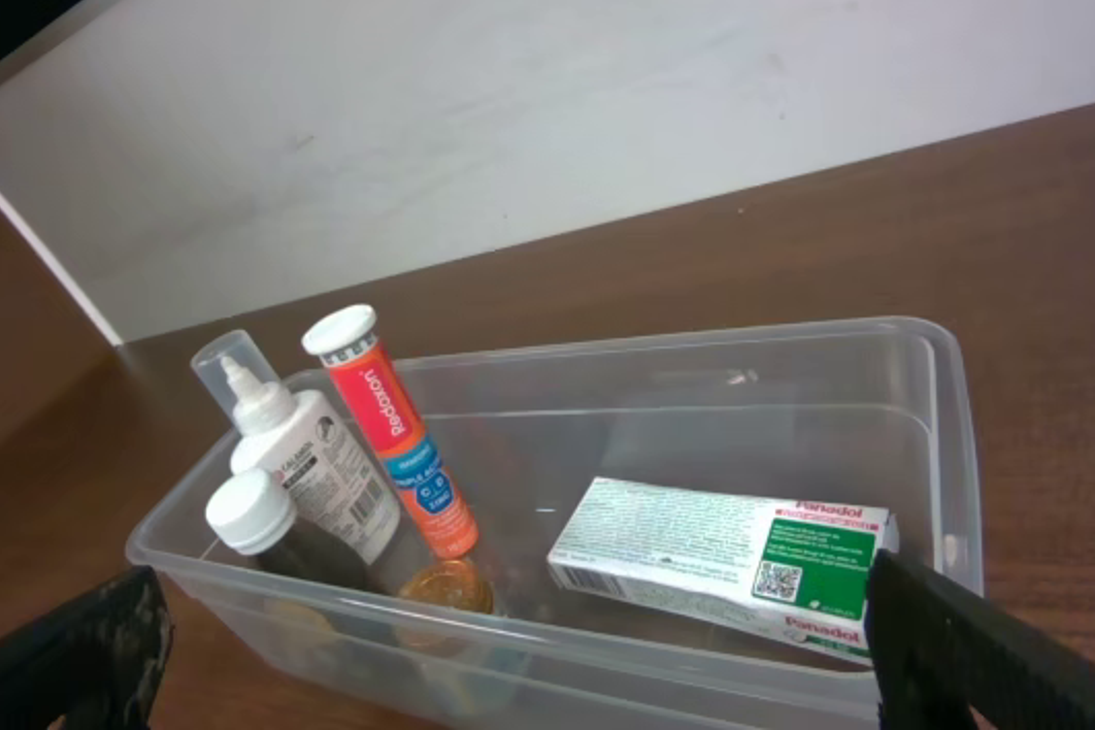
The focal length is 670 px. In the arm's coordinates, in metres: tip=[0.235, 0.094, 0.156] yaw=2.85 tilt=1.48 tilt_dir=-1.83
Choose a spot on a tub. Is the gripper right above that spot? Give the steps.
Tub: pixel (951, 401)
Going straight down, the gripper lands: below the picture
Offset right in the picture ≈ 0.106 m
Offset up in the picture ≈ 0.087 m
Picture right, in the arm's axes = (cos(yaw), sin(yaw)) = (cos(2.85), sin(2.85)) = (-0.958, 0.287)
Picture up, in the arm's axes = (-sin(yaw), cos(yaw)) = (-0.287, -0.958)
Move = offset right × picture right + offset up × picture up = 0.106 × (-0.958, 0.287) + 0.087 × (-0.287, -0.958) = (-0.127, -0.053) m
Goal = tip + move = (0.235, 0.094) + (-0.127, -0.053) = (0.108, 0.041) m
Distance to move = √((-0.127)² + (-0.053)²) = 0.138 m
Lined up (within 0.02 m)? 0.138 ≥ 0.02, so no
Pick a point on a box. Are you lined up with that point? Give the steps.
Box: pixel (722, 555)
Going straight down, the gripper lands: below the picture
Offset right in the picture ≈ 0.036 m
Offset up in the picture ≈ 0.112 m
Picture right, in the arm's axes = (cos(yaw), sin(yaw)) = (cos(2.85), sin(2.85)) = (-0.958, 0.287)
Picture up, in the arm's axes = (-sin(yaw), cos(yaw)) = (-0.287, -0.958)
Move = offset right × picture right + offset up × picture up = 0.036 × (-0.958, 0.287) + 0.112 × (-0.287, -0.958) = (-0.067, -0.097) m
Goal = tip + move = (0.235, 0.094) + (-0.067, -0.097) = (0.168, -0.003) m
Distance to move = √((-0.067)² + (-0.097)²) = 0.118 m
Lined up (within 0.02 m)? 0.118 ≥ 0.02, so no
